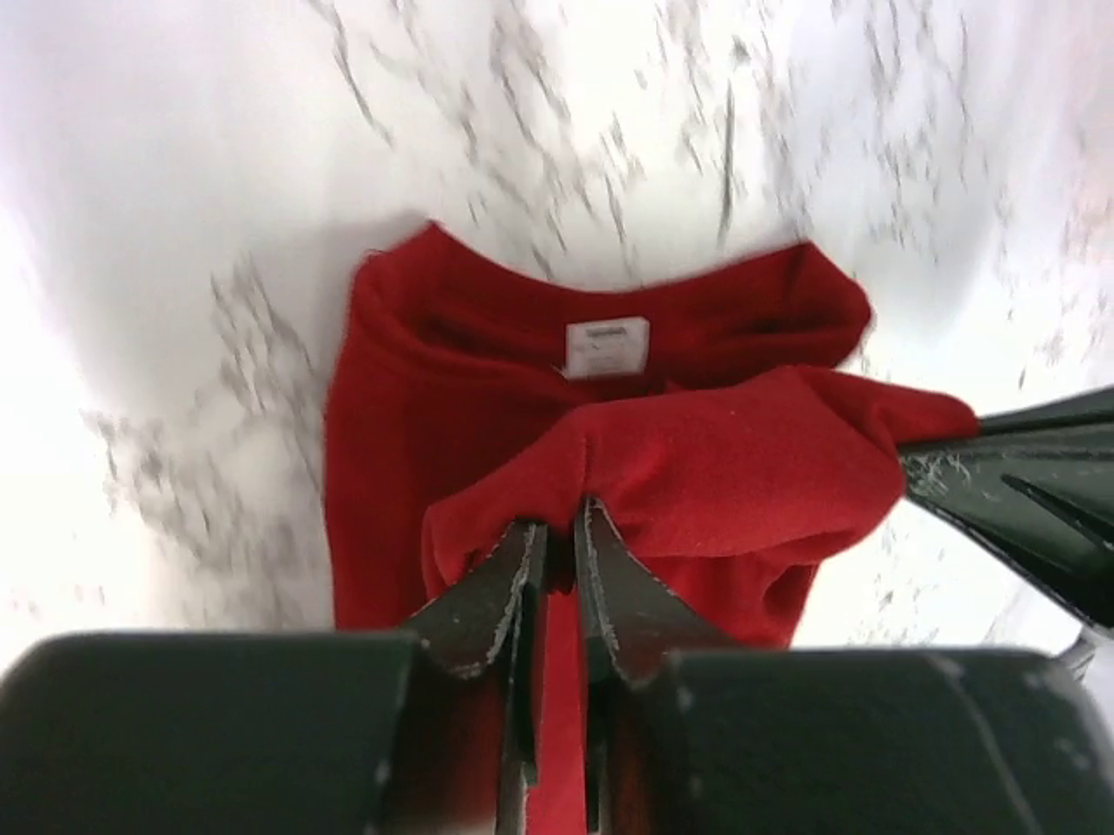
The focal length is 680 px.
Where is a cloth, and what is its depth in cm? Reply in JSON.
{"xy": [740, 461], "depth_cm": 16.7}
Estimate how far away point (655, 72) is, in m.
0.196
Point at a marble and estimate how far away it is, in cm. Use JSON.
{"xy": [211, 155], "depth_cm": 15.1}
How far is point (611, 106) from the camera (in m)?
0.194
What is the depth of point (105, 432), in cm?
16.4
